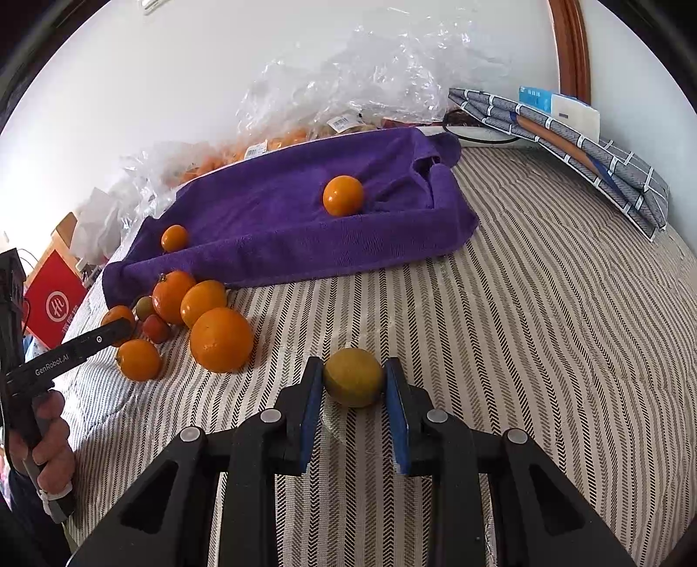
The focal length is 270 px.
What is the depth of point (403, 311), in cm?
15.0
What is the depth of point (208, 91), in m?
0.359
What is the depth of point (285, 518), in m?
0.087
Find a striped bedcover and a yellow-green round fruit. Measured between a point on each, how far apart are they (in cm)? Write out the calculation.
Striped bedcover: at (522, 327), depth ≈ 12.6 cm
Yellow-green round fruit: at (354, 377), depth ≈ 10.7 cm
Offset in the image plane ≈ 9.4 cm
Depth offset = 12.6 - 10.7 = 1.9 cm
Distance = √(offset in the image plane² + depth offset²) = √(9.4² + 1.9²) = 9.6 cm
